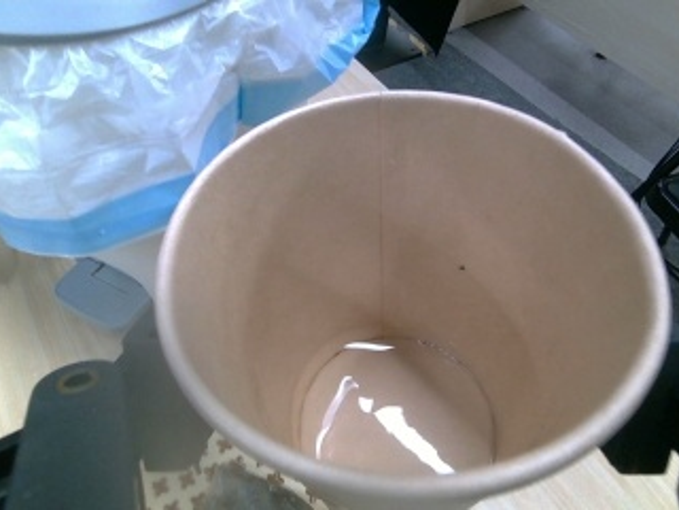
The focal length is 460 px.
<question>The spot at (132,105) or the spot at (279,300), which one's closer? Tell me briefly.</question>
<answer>The spot at (279,300) is closer to the camera.</answer>
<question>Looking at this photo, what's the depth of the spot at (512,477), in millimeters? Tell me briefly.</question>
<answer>Maybe 49 mm.</answer>
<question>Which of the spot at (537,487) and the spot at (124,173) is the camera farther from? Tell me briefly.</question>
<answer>The spot at (537,487) lies farther out.</answer>
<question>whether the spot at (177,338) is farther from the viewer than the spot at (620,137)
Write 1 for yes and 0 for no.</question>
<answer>0</answer>
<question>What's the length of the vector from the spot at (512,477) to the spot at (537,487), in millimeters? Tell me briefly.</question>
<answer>314 mm</answer>
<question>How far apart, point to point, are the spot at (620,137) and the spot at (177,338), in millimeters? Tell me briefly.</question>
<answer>They're about 1804 mm apart.</answer>
